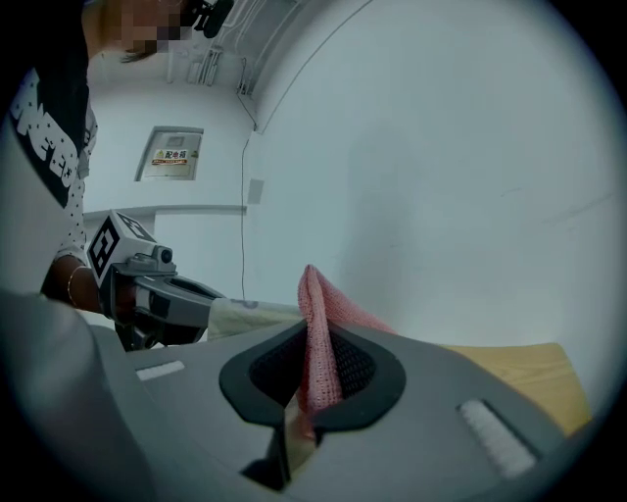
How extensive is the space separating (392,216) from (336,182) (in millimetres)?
235

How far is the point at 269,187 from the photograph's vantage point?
0.919 meters

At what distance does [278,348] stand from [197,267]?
3.636ft

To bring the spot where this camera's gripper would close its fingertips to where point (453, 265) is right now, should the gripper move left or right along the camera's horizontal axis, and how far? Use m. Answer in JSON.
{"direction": "right", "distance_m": 0.287}

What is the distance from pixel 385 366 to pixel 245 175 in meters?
1.297

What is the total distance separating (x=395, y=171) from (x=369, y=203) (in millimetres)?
109

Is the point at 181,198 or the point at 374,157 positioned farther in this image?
the point at 181,198

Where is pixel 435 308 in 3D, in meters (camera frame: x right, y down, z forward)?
(0.266, 0.134, 0.264)

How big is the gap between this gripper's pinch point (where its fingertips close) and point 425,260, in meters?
0.308

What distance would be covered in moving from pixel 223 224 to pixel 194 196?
29.7 centimetres

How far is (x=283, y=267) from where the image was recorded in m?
0.817

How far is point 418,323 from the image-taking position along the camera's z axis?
0.958 ft

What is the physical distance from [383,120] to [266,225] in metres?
0.860

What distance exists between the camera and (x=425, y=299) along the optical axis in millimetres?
283

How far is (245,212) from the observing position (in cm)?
106.6

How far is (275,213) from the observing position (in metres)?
0.856

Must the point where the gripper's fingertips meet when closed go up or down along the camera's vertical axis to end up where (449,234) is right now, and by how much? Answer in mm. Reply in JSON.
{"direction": "up", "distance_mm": 81}

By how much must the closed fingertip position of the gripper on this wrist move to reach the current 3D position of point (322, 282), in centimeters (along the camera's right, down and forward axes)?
(1.3, -2.5, 1.1)

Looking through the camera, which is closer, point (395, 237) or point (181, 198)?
point (395, 237)

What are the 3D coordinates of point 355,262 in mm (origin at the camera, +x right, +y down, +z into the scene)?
(121, 43, 444)

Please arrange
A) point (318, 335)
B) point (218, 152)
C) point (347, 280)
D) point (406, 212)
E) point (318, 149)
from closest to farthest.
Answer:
point (318, 335) < point (406, 212) < point (347, 280) < point (318, 149) < point (218, 152)

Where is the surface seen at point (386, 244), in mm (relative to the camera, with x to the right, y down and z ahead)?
(182, -10, 360)

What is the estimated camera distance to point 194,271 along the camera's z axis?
0.833 m

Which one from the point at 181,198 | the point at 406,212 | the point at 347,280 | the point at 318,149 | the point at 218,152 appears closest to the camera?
the point at 406,212

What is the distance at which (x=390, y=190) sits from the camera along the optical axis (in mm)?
338

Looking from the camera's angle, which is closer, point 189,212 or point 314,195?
point 314,195

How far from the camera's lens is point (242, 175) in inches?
41.36
